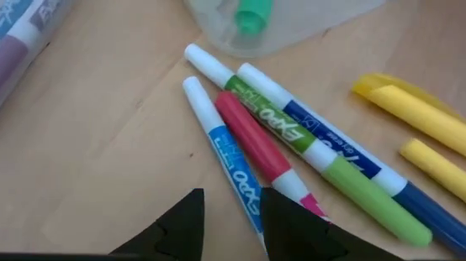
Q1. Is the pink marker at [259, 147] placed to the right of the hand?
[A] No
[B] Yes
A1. [B]

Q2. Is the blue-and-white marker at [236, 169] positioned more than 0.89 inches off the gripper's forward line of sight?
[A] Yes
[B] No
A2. [B]

